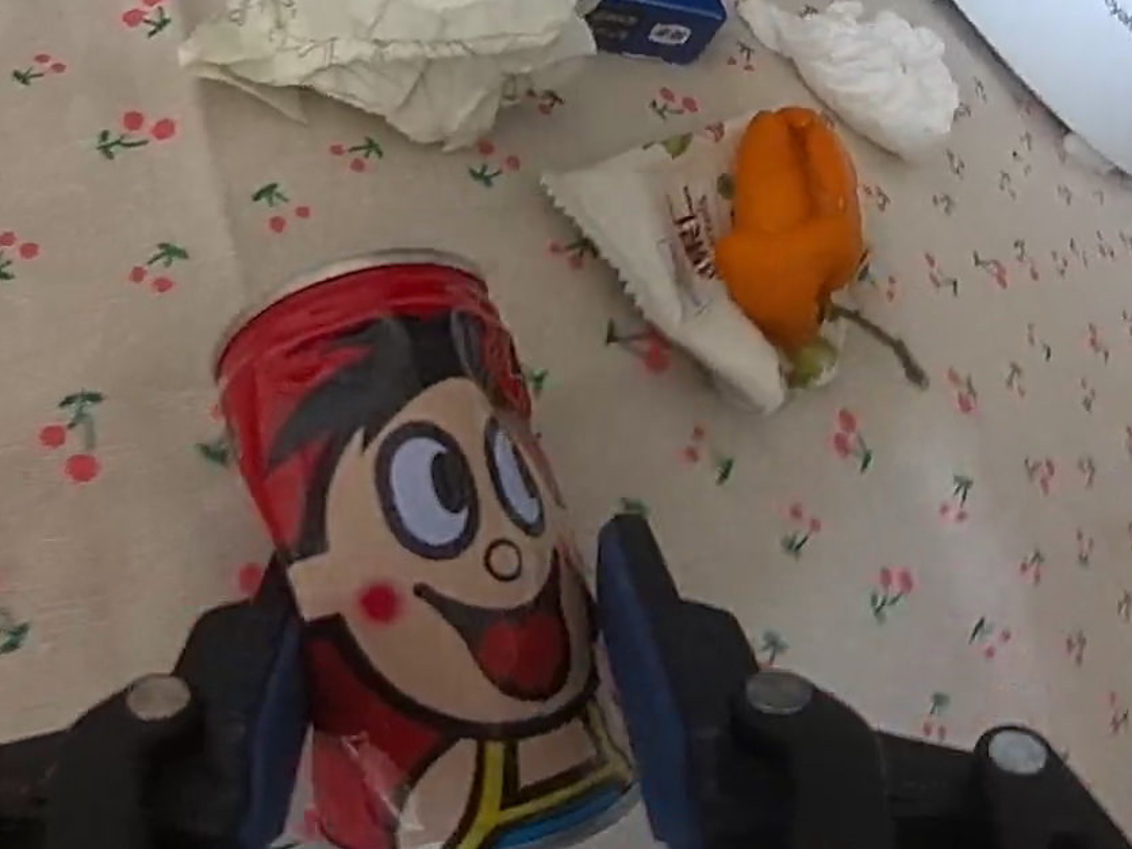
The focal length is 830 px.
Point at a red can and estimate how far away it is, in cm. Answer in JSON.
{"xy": [426, 561], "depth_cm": 10.1}
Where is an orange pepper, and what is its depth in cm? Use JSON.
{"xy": [791, 230], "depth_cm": 18.2}
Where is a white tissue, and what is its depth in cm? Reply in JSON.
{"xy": [858, 68], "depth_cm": 23.2}
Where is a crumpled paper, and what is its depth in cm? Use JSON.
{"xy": [391, 23], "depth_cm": 16.2}
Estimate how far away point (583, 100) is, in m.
0.225
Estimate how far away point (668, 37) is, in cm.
23.5
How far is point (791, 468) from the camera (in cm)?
19.0
